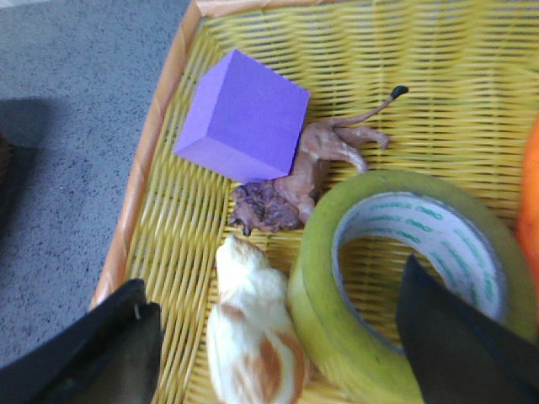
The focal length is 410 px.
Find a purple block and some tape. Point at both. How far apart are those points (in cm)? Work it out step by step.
Purple block: pixel (244, 121), depth ~ 24.5 cm
Tape: pixel (413, 208), depth ~ 21.9 cm
Gap across the image ~ 10.3 cm
Depth gap = 24.5 - 21.9 = 2.6 cm
Straight-line distance = sqrt(gap across the image**2 + depth gap**2) = sqrt(10.3**2 + 2.6**2) = 10.6 cm
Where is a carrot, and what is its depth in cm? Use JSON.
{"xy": [528, 215], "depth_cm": 22.1}
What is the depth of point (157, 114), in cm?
28.6
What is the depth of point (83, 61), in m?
0.441
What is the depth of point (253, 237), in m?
0.298
